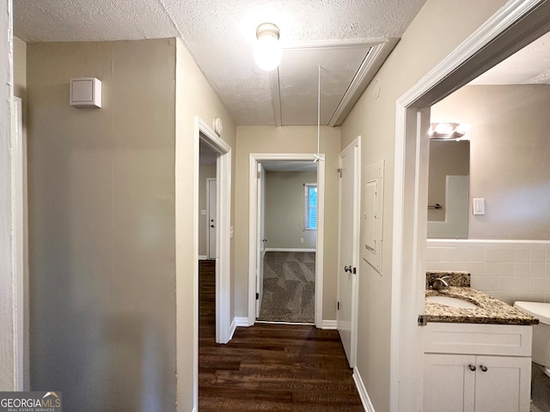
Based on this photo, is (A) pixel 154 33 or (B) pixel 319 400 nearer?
(A) pixel 154 33

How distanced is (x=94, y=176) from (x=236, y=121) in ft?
5.19

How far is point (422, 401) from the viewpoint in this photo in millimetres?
1191

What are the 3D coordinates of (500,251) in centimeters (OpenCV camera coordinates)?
(168, 34, 171)

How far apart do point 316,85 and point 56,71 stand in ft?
5.23

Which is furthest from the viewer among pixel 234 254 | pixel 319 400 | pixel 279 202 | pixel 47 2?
pixel 279 202

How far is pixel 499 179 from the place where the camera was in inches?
68.7

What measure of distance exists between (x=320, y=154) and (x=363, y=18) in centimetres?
157

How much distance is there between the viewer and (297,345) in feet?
7.72

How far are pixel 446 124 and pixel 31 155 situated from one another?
9.00ft

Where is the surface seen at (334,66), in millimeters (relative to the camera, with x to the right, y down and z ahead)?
(385, -900, 1477)

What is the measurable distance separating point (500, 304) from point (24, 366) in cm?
285

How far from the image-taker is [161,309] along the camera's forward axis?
1253 mm

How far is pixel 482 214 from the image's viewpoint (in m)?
1.76

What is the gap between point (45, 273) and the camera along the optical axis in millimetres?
1279

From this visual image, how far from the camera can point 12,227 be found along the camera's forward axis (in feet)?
1.29

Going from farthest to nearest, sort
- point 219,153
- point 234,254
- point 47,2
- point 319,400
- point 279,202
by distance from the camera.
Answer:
point 279,202, point 234,254, point 219,153, point 319,400, point 47,2

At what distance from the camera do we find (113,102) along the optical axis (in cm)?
125

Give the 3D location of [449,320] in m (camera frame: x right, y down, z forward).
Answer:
(0.96, 0.64, 1.27)

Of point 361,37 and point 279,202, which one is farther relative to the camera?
point 279,202

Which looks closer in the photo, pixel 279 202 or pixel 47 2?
pixel 47 2

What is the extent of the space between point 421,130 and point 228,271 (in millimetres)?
2016

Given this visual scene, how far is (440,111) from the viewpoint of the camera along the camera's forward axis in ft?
5.87
